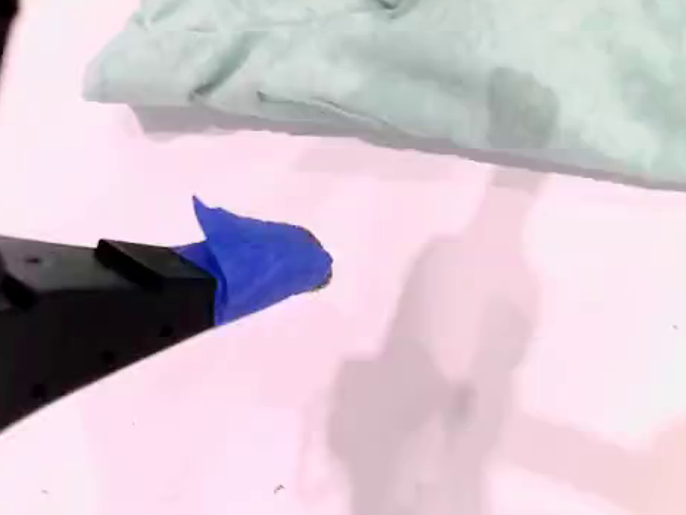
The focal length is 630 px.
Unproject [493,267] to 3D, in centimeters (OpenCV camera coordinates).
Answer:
(4.0, 0.3, 16.7)

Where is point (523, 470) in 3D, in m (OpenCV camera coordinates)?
(0.046, 0.060, 0.158)

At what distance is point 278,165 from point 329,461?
0.354ft

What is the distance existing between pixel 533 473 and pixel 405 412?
0.039m

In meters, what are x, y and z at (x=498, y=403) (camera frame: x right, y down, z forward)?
(0.041, 0.043, 0.163)

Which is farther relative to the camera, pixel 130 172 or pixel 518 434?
pixel 130 172

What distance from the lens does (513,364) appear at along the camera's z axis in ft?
0.532

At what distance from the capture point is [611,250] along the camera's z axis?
150 millimetres

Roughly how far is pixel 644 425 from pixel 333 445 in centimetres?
9.1

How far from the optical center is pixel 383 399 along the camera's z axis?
184 mm

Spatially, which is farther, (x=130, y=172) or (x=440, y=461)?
(x=130, y=172)

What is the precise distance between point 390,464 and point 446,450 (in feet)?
0.063

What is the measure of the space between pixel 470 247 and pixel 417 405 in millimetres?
51

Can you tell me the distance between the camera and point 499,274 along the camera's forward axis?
6.54 inches

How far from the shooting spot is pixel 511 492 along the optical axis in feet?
0.524

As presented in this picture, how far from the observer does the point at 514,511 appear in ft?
0.522

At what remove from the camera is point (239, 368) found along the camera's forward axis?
221 millimetres

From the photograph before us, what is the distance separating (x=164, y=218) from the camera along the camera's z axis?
249 mm

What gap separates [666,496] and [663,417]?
0.063 ft

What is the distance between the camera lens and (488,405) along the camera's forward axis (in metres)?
0.165
